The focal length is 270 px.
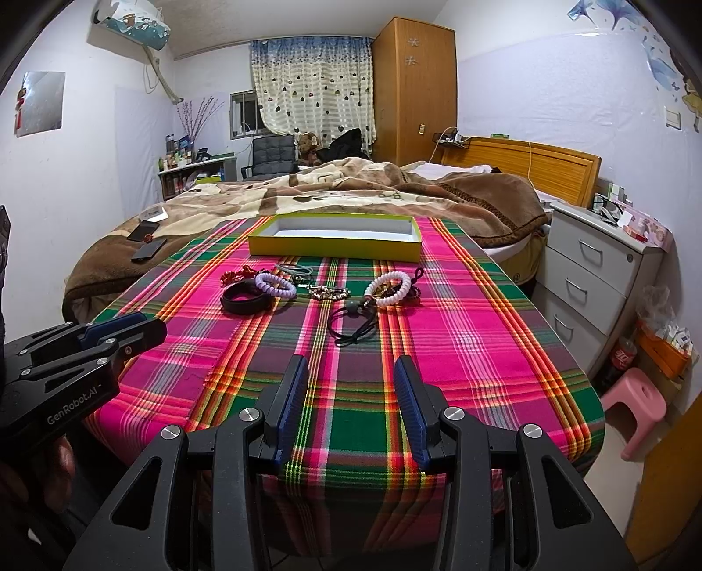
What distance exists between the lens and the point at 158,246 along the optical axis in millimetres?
656

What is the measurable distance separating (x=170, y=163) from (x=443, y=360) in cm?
293.4

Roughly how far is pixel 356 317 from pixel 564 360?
0.755 ft

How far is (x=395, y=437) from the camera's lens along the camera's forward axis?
0.161 meters

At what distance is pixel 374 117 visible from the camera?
237.3cm

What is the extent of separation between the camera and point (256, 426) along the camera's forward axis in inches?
2.87

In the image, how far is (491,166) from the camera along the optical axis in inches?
57.44

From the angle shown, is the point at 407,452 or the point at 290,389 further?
the point at 407,452

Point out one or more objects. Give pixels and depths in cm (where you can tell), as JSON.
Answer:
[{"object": "gold chain", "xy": [326, 293]}, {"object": "white coil bracelet", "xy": [388, 289]}, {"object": "pink stool", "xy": [632, 409]}, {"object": "empty yellow-green box", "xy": [334, 240], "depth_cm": 40.1}, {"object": "lilac coil bracelet", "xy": [276, 284]}, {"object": "black band", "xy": [244, 299]}]

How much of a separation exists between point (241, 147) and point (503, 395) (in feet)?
10.004

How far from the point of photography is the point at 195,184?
2.103 metres

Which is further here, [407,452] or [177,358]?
[177,358]

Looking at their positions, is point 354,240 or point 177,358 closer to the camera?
point 177,358

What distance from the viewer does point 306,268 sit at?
373mm

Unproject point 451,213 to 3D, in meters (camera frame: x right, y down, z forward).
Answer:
(0.386, -0.308, 0.937)

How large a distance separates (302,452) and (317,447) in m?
0.010

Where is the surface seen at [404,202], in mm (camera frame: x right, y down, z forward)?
(225, -375, 1042)

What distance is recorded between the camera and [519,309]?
290 mm
